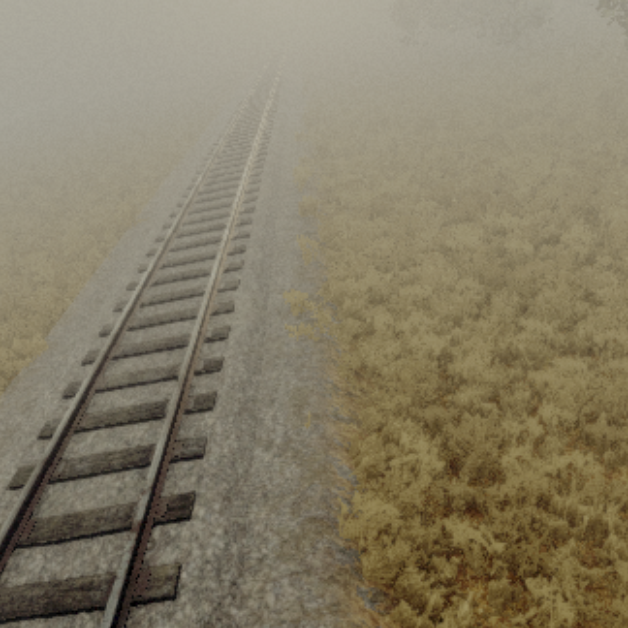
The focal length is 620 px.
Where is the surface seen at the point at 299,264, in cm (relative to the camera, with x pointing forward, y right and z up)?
(1337, -30, 93)

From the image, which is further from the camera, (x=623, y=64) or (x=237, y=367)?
(x=623, y=64)

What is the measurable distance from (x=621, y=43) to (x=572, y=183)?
67.9 feet

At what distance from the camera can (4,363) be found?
1194 centimetres

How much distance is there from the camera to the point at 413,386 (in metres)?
8.23

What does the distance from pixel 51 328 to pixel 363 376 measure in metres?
7.60

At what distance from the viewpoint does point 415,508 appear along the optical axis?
6094mm

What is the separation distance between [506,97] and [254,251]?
16232mm

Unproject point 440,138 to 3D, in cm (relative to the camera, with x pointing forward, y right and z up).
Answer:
(2199, 419, 556)

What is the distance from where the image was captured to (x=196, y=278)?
13.3 m

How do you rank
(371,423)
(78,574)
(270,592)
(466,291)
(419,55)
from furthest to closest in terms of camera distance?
(419,55)
(466,291)
(371,423)
(78,574)
(270,592)

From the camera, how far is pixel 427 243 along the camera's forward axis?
13541 mm

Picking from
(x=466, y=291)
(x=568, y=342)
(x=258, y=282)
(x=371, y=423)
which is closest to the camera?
(x=371, y=423)

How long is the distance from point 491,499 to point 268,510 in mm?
2418

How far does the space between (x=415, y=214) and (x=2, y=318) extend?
397 inches

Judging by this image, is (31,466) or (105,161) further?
(105,161)

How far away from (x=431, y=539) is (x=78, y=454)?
4713 millimetres

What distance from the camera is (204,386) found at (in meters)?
8.94

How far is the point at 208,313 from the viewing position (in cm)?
1122

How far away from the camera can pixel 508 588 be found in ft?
17.6

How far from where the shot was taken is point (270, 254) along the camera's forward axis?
14.2m

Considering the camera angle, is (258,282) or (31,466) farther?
(258,282)
